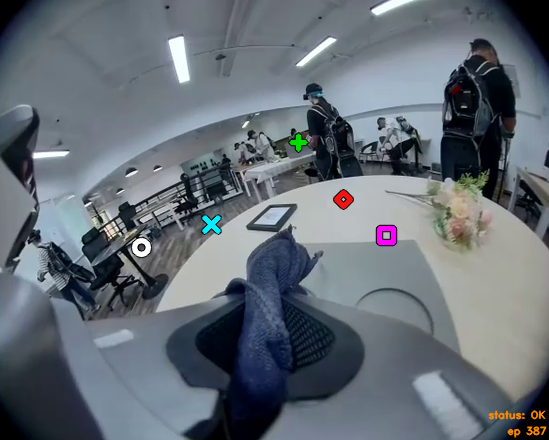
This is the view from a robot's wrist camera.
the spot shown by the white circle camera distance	2.552 m.
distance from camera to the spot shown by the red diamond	0.454 m.
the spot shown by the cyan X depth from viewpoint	2.625 m.
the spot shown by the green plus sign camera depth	1.903 m.
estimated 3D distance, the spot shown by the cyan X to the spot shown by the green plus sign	2.131 m.
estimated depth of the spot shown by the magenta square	0.253 m.
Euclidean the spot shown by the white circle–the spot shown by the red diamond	4.069 m.
